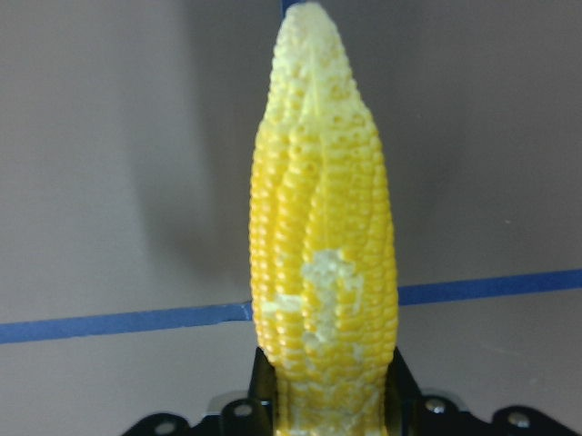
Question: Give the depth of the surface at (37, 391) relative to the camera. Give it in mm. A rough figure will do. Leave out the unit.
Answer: 200

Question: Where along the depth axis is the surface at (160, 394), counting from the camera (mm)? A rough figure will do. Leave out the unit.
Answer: 204

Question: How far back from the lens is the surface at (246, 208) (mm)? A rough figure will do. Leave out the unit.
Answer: 185

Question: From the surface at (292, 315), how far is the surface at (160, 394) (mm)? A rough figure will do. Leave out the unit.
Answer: 115

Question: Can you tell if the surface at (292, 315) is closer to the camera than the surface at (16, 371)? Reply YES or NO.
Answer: YES

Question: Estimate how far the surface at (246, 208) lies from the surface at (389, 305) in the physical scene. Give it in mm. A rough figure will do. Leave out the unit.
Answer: 80

